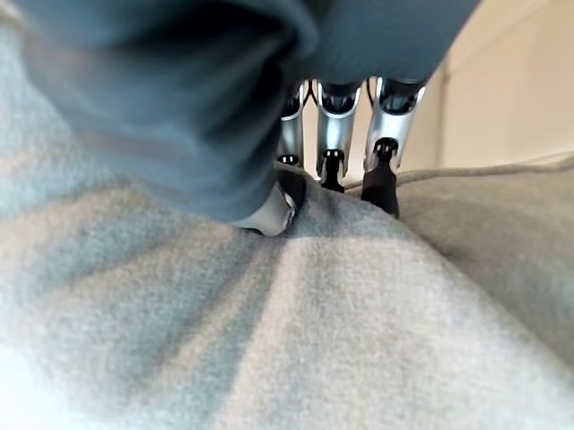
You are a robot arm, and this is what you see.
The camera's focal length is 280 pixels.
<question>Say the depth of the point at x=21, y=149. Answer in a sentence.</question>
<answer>The distance from the camera to the point at x=21, y=149 is 8.6 cm.</answer>
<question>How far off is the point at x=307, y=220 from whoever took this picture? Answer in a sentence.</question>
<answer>Measured from the camera, the point at x=307, y=220 is 9.8 cm away.</answer>
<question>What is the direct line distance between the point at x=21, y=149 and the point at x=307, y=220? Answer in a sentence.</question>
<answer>The 3D distance between the point at x=21, y=149 and the point at x=307, y=220 comes to 9.2 cm.</answer>
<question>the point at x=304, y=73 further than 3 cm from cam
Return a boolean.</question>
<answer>True</answer>
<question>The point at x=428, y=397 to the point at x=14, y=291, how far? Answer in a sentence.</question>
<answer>The point at x=428, y=397 and the point at x=14, y=291 sit about 13.4 cm from each other.</answer>
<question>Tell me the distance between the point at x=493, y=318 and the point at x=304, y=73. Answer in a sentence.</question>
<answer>As the crow flies, the point at x=493, y=318 to the point at x=304, y=73 is 9.6 cm.</answer>
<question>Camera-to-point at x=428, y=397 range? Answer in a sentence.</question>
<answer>The photo places the point at x=428, y=397 at a depth of 8.8 cm.</answer>
